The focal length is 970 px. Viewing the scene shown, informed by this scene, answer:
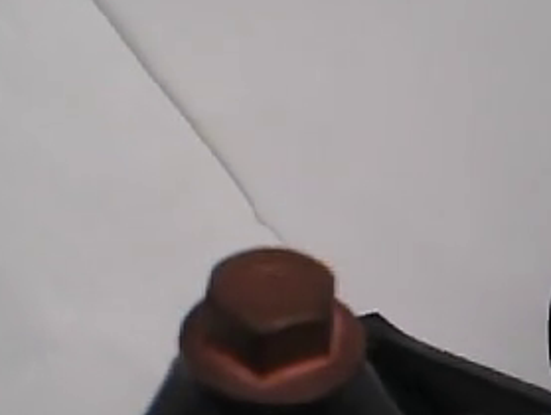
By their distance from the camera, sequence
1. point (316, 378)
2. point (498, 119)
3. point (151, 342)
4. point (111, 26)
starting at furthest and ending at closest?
point (111, 26) → point (498, 119) → point (151, 342) → point (316, 378)

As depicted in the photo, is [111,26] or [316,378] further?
[111,26]

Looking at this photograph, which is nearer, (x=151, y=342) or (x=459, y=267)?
(x=151, y=342)

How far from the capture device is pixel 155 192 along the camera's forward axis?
0.702 metres

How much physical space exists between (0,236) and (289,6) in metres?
0.284

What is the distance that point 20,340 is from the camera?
0.534 m

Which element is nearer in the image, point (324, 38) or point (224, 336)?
point (224, 336)

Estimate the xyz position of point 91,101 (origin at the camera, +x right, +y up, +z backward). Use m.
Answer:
(-0.135, 0.078, -0.711)

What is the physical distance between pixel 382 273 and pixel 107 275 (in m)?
0.239

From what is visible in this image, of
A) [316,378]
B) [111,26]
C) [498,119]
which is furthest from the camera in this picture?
[111,26]

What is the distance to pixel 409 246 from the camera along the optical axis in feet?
2.443

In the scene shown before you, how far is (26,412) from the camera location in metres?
0.510

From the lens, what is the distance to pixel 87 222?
630 millimetres

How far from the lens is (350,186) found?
749mm

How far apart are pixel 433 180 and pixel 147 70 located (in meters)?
0.248

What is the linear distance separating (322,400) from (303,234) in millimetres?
678

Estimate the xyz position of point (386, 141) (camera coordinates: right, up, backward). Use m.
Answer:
(0.082, 0.049, -0.725)

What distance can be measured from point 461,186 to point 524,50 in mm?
109

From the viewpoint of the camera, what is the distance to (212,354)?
9.9 cm

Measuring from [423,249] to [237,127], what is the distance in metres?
0.174

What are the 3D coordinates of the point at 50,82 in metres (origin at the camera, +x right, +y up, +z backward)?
(-0.160, 0.089, -0.687)

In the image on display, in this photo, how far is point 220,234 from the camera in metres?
0.733

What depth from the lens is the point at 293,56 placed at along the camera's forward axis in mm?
733
